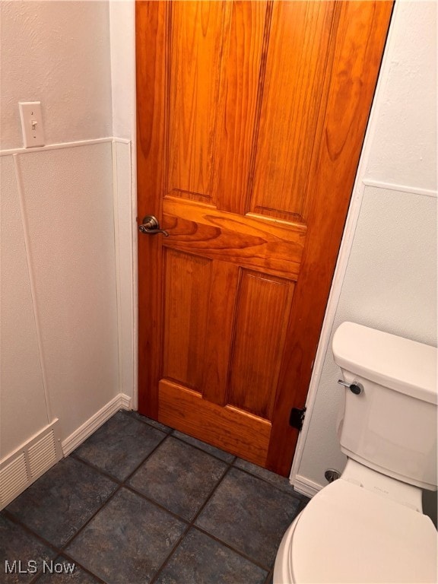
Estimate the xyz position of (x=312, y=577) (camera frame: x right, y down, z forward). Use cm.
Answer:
(20, 62, 91)

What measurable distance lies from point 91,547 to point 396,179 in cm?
143

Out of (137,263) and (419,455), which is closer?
(419,455)

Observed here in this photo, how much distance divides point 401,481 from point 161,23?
1.48 metres

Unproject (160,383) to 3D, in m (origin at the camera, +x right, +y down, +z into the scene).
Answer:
(-0.25, 0.39, 1.79)

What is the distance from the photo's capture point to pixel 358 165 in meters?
1.14

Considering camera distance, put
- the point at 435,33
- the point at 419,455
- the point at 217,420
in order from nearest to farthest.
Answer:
the point at 435,33
the point at 419,455
the point at 217,420

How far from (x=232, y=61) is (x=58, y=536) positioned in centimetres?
156

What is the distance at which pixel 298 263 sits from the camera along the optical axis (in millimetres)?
1321

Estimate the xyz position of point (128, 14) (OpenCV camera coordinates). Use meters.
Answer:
(-0.27, -0.84, 1.28)

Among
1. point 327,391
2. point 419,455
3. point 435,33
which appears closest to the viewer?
point 435,33

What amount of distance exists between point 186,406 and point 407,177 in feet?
3.93

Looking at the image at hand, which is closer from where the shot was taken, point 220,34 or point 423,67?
point 423,67

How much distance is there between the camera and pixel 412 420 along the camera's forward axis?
3.65 feet

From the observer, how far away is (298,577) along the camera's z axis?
91 centimetres

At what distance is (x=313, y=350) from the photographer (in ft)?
4.61

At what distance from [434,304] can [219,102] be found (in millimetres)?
842

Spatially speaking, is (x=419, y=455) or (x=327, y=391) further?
(x=327, y=391)

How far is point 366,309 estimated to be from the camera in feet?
4.12

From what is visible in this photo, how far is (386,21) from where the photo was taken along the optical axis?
39.1 inches

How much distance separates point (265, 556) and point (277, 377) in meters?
0.57

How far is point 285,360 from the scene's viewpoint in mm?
1460

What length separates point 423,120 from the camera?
102 centimetres
